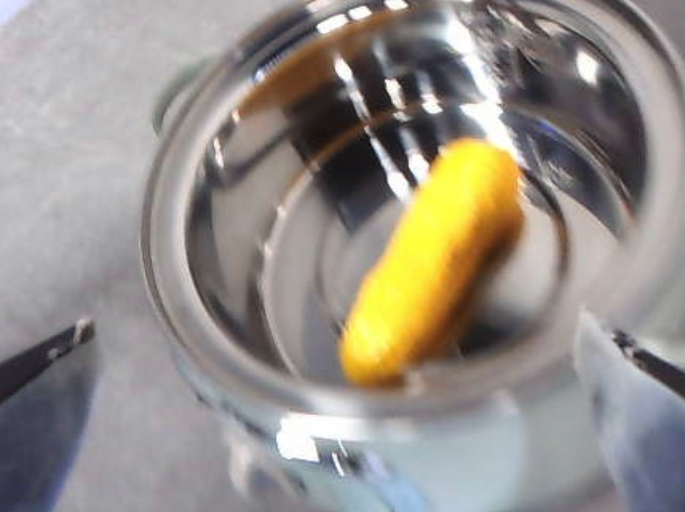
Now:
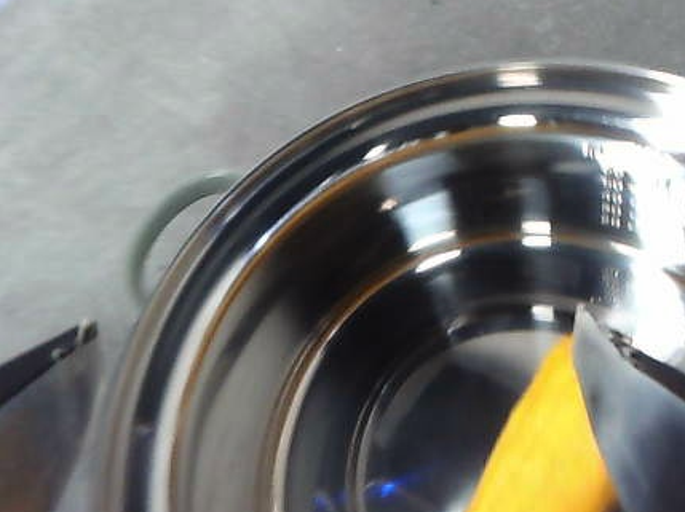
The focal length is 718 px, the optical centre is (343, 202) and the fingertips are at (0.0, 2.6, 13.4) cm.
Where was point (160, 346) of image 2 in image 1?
[176, 153]
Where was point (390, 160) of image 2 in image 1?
[324, 38]
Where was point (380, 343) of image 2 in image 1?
[343, 178]
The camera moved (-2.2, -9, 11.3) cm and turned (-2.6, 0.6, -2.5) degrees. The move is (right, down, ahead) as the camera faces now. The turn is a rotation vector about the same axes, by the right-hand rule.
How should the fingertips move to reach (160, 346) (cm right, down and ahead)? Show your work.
In image 1: (176, 153)
Lens distortion: small
Without the rotation = (176, 153) rotated by (2.6, -0.6, 2.5) degrees = (170, 113)
Disparity in y = 113 - 346 = -233 px
Pixels from centre = 113 - 202 = -89 px
Depth = (focal length · move down - pixels from centre · move ahead) / disparity = (718 · (-9) - (-89) · 11.3) / (-233) = (-6462 - (-1005.7)) / (-233) = -5456.3 / (-233) = 23.4 cm
Right of the camera = (x - centre x) · depth / focal length = (160 - 343) · 23.4 / 718 = -6.0 cm
Down from the camera = (y - centre y) · depth / focal length = (346 - 202) · 23.4 / 718 = 4.7 cm
From the fingertips = (right, down, depth) - fingertips = (-6.0, 4.7, 23.4) - (0.0, 2.6, 13.4) = (-6.0, 2.1, 10.0) cm
Between the fingers? no
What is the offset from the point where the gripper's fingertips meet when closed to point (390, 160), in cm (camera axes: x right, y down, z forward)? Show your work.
In image 1: (324, 38)
Lens distortion: small
Without the rotation = (324, 38) rotated by (2.6, -0.6, 2.5) degrees = (324, 2)
Disparity in y = 2 - 160 = -158 px
Pixels from centre = 2 - 202 = -200 px
Depth = (focal length · move down - pixels from centre · move ahead) / disparity = (718 · (-9) - (-200) · 11.3) / (-158) = (-6462 - (-2260)) / (-158) = -4202 / (-158) = 26.6 cm
Right of the camera = (x - centre x) · depth / focal length = (390 - 343) · 26.6 / 718 = 1.7 cm
Down from the camera = (y - centre y) · depth / focal length = (160 - 202) · 26.6 / 718 = -1.6 cm
From the fingertips = (right, down, depth) - fingertips = (1.7, -1.6, 26.6) - (0.0, 2.6, 13.4) = (1.7, -4.2, 13.2) cm
Between the fingers? no
